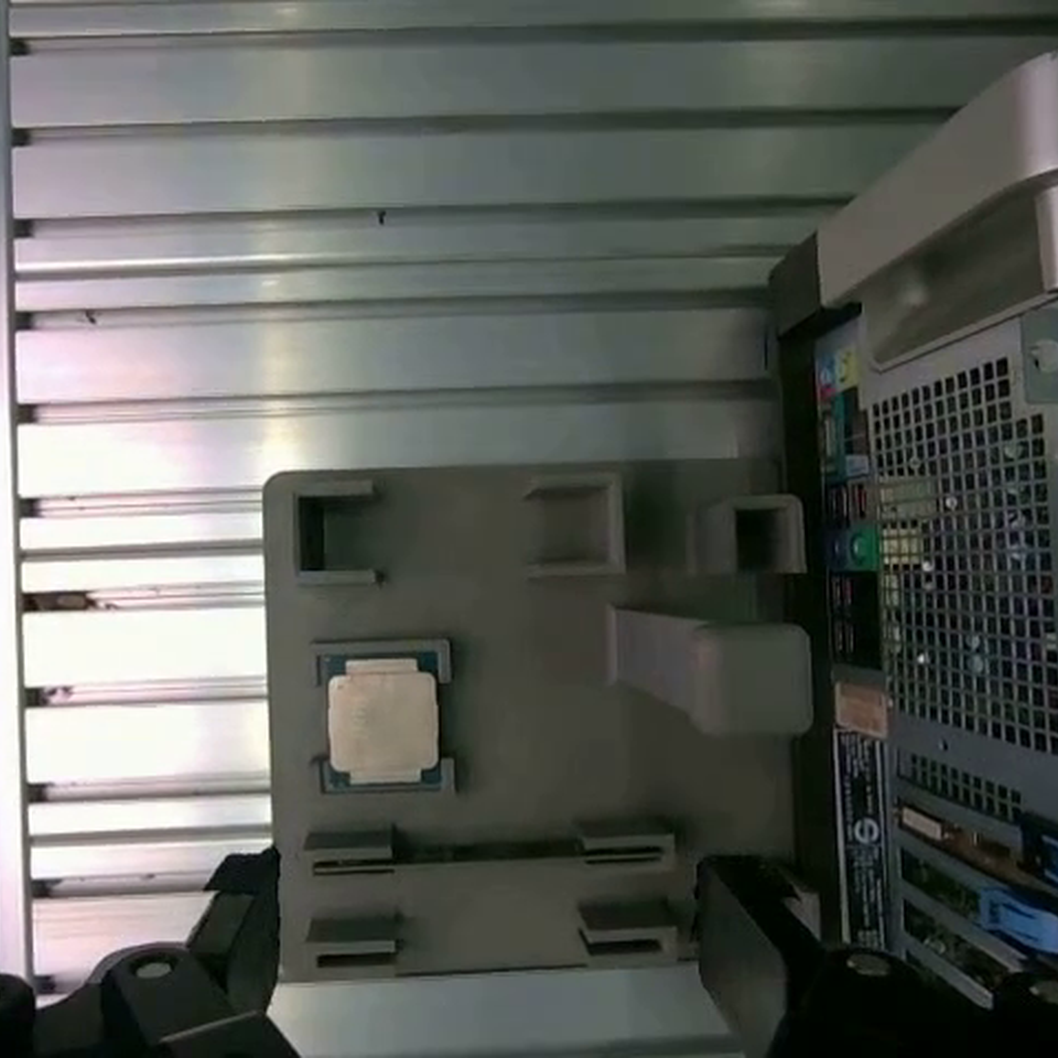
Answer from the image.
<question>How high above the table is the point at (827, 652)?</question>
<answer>It's 0.6 inches up.</answer>
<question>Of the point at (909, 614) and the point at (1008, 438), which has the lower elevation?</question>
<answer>The point at (909, 614) is lower.</answer>
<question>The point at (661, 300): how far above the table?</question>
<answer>Its height is 0.0 inches.</answer>
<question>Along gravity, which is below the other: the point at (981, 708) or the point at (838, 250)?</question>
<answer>It's the point at (838, 250).</answer>
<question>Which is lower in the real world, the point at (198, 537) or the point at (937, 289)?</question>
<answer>The point at (198, 537) is lower.</answer>
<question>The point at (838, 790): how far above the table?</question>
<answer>It's 0.7 inches up.</answer>
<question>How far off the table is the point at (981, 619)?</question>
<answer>It's 4.3 inches up.</answer>
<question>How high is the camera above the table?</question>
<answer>It's 14.4 inches up.</answer>
